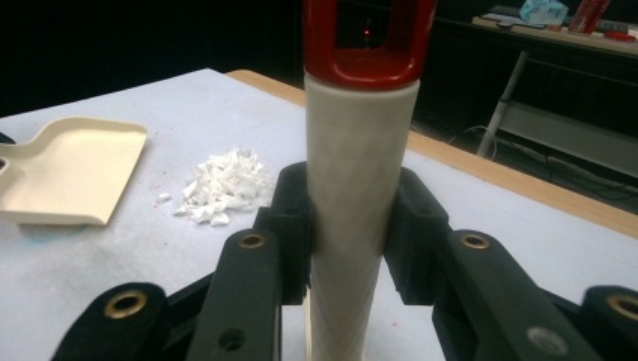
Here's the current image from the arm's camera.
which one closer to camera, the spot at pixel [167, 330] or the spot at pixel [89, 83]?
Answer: The spot at pixel [167, 330]
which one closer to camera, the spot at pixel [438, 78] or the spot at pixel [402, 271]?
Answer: The spot at pixel [402, 271]
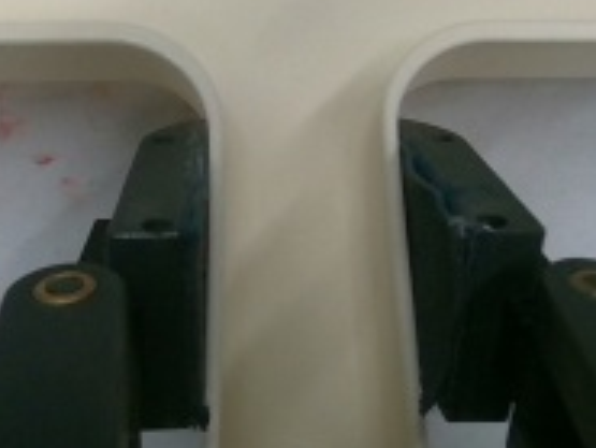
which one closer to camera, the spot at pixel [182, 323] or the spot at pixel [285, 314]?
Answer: The spot at pixel [182, 323]
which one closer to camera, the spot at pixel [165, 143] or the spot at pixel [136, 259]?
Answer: The spot at pixel [136, 259]
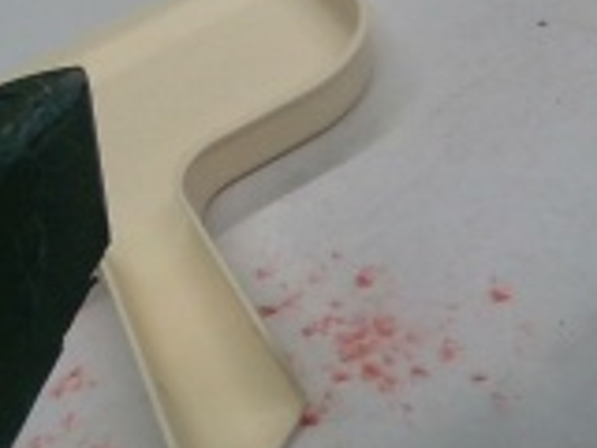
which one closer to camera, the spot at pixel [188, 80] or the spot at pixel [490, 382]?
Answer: The spot at pixel [490, 382]
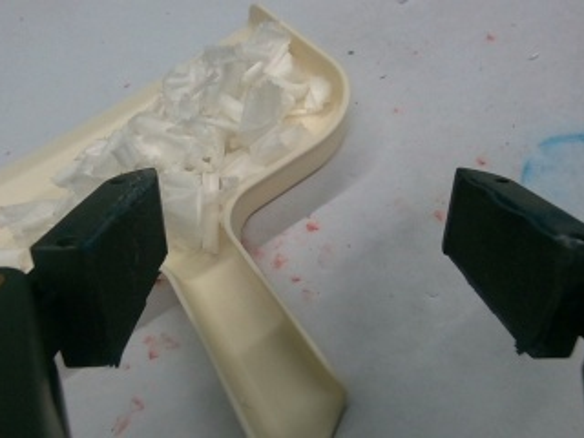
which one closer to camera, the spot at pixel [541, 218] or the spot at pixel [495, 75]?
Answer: The spot at pixel [541, 218]
